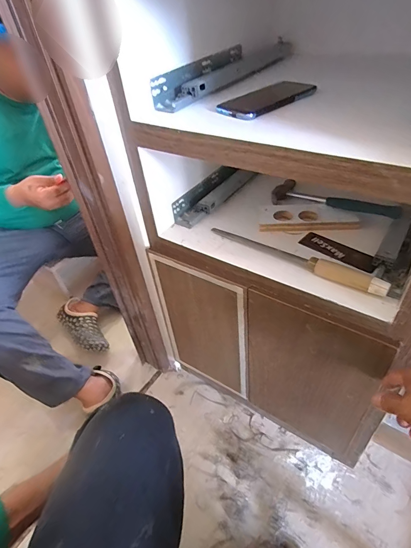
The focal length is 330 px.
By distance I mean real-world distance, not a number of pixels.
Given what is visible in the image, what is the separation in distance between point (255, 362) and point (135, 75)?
0.55 metres

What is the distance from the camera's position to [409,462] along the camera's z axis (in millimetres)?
753

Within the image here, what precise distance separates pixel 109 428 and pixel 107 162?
411 millimetres

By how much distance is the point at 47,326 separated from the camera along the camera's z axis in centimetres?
118.6

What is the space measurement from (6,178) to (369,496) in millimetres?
1190

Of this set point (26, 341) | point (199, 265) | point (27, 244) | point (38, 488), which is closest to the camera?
point (38, 488)

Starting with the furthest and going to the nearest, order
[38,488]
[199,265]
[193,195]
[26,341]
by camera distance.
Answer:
[26,341], [193,195], [199,265], [38,488]

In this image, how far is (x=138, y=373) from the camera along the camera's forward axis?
39.27 inches

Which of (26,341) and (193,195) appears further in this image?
(26,341)

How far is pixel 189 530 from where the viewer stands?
697 mm

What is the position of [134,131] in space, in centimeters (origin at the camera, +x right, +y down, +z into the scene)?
(-10.9, -21.8, 50.4)

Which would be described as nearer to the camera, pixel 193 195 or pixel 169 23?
pixel 169 23

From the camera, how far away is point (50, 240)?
3.344 feet

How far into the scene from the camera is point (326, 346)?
1.753ft

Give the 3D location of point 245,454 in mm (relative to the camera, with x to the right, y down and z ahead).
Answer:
(96, 433, 793)

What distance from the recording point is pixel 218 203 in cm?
68.1

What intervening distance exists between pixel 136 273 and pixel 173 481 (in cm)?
43.2

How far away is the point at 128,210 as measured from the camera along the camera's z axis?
627mm

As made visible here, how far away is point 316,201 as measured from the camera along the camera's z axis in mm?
652

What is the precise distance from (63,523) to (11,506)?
0.400 ft

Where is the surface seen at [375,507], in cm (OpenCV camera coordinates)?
(36.3, 49.8, 70.5)

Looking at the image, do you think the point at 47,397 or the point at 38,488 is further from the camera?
the point at 47,397

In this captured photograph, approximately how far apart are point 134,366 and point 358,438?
2.091ft
